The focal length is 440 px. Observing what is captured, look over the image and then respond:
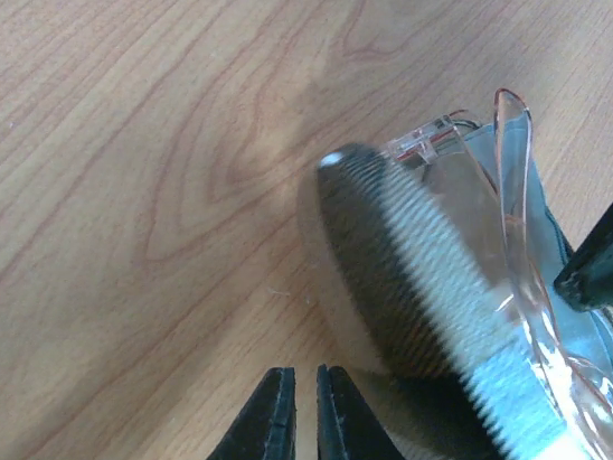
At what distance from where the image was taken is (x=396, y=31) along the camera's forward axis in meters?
0.167

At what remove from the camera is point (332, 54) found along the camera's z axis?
0.155m

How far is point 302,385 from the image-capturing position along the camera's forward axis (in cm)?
12.7

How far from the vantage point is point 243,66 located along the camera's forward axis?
0.468 feet

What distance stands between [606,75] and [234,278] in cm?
19.7

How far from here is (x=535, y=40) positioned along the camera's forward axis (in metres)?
0.192

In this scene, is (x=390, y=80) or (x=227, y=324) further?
(x=390, y=80)

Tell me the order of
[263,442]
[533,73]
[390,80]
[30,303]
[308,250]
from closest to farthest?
[263,442], [30,303], [308,250], [390,80], [533,73]

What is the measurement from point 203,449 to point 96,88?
0.105 m

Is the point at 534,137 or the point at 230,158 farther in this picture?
the point at 534,137

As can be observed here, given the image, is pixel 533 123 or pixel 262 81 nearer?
pixel 262 81

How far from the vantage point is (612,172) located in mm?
190

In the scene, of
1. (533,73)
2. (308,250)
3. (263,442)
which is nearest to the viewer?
(263,442)

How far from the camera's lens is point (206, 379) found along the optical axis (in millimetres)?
119

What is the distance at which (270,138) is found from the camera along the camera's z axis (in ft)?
0.461

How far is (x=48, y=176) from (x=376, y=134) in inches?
4.06

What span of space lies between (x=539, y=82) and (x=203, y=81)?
14.2cm

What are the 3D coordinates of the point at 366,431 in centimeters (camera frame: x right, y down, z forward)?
(0.9, 3.0, 6.5)

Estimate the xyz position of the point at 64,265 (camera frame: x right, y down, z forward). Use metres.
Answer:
(-0.064, 0.009, 0.113)

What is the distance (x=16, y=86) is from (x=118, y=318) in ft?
0.229

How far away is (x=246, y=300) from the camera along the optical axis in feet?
0.416

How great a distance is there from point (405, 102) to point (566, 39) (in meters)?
0.098

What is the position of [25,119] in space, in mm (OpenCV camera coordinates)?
(-77, -30, 118)
